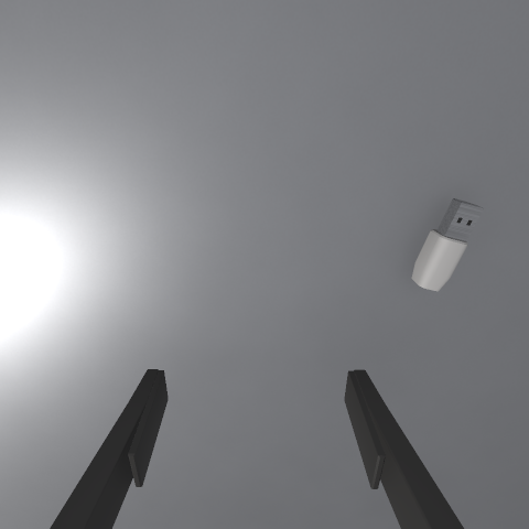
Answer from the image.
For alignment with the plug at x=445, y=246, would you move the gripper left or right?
right
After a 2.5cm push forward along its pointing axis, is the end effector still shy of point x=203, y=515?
no
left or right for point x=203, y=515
left
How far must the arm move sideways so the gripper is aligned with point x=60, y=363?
8.5cm left
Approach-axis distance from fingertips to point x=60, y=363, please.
1.3cm
